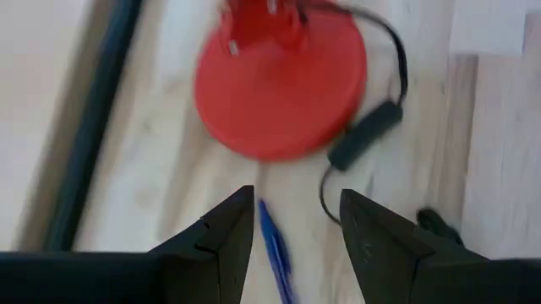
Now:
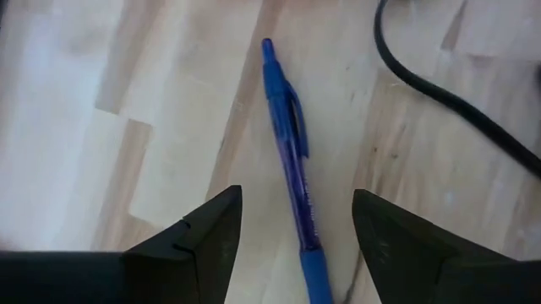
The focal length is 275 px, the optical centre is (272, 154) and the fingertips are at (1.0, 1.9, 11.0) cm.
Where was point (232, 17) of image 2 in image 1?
[239, 181]
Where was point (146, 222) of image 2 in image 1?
out of view
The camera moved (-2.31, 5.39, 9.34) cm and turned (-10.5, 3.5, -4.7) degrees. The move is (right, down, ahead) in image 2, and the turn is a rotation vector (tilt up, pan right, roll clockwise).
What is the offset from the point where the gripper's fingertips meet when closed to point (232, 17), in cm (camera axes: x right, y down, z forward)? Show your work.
Match in image 1: (239, 181)
Lens distortion: small
Corrected for the turn = (239, 181) rotated by (10.5, -3.5, 4.7) degrees = (222, 127)
Shift in y = 127 − 17 = 110 px
Pixels from centre = 127 − 154 = -27 px
Depth = (focal length × move down − pixels from centre × move ahead) / shift = (275 × 5.39 − (-27) × 9.34) / 110 = (1482.25 − (-252.18)) / 110 = 1734.43 / 110 = 15.8 cm
Right of the camera = (x − centre x) × depth / focal length = (232 − 272) × 15.8 / 275 = -2.3 cm
Down from the camera = (y − centre y) × depth / focal length = (17 − 154) × 15.8 / 275 = -7.9 cm
Offset = (right, down, depth) − fingertips = (-2.3, -7.9, 15.8) − (1.0, 1.9, 11.0) = (-3.3, -9.8, 4.8) cm
Between the fingers? no
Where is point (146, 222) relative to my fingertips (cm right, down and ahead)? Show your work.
Match in image 1: out of view, so can't triangulate
Depth ≈ 15.7 cm
Right of the camera = (x − centre x) × depth / focal length = (146 − 272) × 15.7 / 275 = -7.2 cm
Down from the camera = (y − centre y) × depth / focal length = (222 − 154) × 15.7 / 275 = 3.9 cm
Offset = (right, down, depth) − fingertips = (-7.2, 3.9, 15.7) − (1.0, 1.9, 11.0) = (-8.2, 2.0, 4.7) cm
Between the fingers? no
